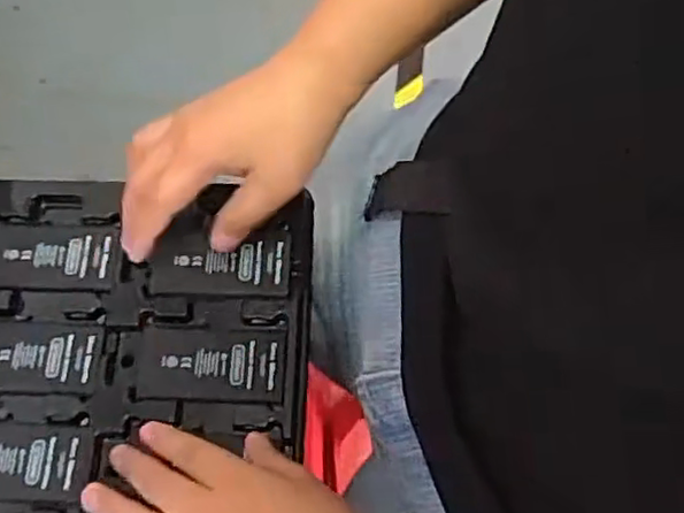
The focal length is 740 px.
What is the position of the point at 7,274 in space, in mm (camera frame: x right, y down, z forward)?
(-208, 11, 449)

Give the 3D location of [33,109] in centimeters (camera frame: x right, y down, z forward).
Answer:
(-51.4, -24.5, 121.0)

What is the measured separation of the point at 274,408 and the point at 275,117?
0.164 meters

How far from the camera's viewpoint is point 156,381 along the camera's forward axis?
423mm

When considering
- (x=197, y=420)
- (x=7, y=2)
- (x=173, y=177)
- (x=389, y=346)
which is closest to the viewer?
(x=389, y=346)

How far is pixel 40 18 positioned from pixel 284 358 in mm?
1084

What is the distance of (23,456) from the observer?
0.407 m

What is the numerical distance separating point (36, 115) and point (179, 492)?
101.0cm

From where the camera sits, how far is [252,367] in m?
0.428

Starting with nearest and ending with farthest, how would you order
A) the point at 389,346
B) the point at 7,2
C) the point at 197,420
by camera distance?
the point at 389,346, the point at 197,420, the point at 7,2

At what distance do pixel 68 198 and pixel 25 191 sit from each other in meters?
0.028

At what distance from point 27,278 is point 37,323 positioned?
0.031 m

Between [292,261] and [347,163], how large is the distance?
9.7cm

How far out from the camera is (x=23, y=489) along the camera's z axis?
1.311ft

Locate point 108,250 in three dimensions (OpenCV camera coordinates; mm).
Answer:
(-145, -4, 454)

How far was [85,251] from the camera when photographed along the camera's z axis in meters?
0.454

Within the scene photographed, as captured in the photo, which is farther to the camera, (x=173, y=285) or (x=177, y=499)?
(x=173, y=285)

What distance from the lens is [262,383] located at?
424mm

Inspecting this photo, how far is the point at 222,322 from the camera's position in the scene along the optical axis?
1.440 ft

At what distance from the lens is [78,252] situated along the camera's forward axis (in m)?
0.454

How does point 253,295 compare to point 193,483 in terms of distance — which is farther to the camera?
point 253,295

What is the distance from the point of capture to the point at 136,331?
434mm

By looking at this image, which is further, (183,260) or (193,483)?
(183,260)
